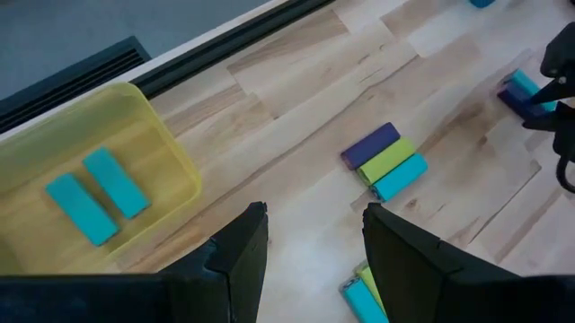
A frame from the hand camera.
Query: In the frame, is the yellow-green block at x=388, y=160 left or right of the gripper jaws?
Result: right
Query: In reach or out of reach: with a 54 centimeters straight-line reach from the fingertips, is the cyan block at x=83, y=209 within reach? True or false?
Result: true
Query: Within the camera frame, is the cyan block at x=83, y=209 situated up or down from the yellow tray at x=110, y=120?
Result: down
